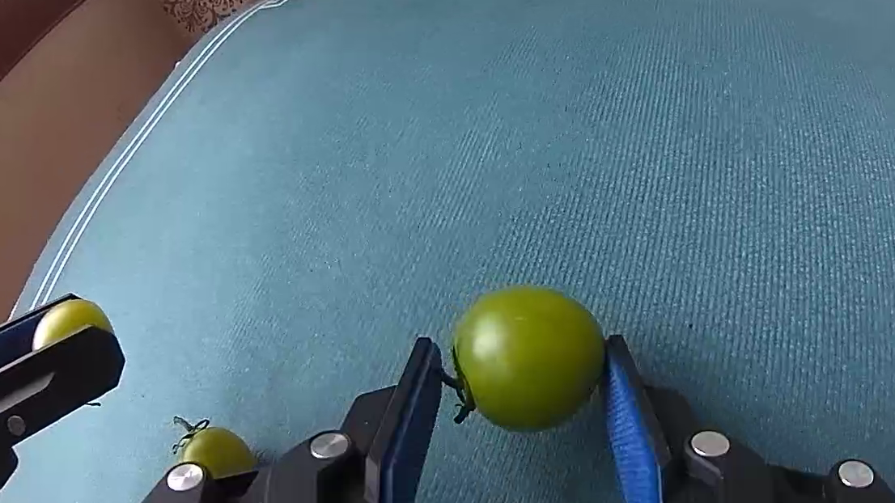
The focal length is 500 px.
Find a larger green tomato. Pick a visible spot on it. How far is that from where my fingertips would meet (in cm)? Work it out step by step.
Where the fingertips would meet: at (523, 360), depth: about 12.9 cm
Larger green tomato: at (526, 348), depth: about 10.5 cm
Ahead = object depth - fingertip depth = 10.5 - 12.9 = -2.4 cm
Right of the fingertips: about 0.0 cm
Down from the fingertips: about -1.0 cm
Straight-line distance = sqrt(ahead^2 + right^2 + down^2) = sqrt((-2.4)^2 + 0.0^2 + (-1.0)^2) = 2.6 cm
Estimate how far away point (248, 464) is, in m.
0.129
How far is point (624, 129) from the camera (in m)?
0.201
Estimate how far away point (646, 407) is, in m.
0.091
